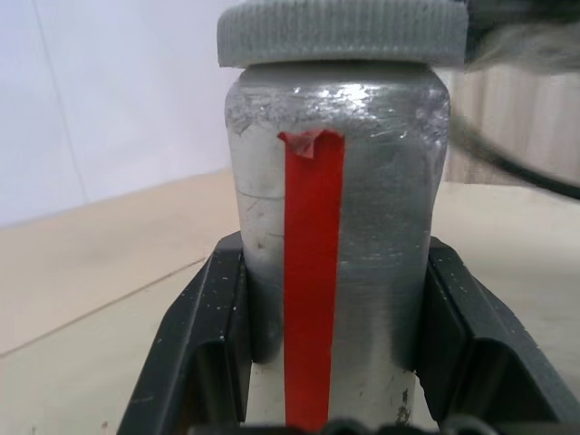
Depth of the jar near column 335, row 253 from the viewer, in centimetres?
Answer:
Somewhere near 6.2 cm.
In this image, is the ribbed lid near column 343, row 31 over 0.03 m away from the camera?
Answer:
yes
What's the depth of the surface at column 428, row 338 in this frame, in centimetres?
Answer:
Roughly 7.1 cm from the viewpoint.
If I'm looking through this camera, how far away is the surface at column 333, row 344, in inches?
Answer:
Looks like 2.7 in.
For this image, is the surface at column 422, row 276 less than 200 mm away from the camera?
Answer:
yes
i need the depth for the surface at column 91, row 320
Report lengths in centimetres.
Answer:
26.7 cm.
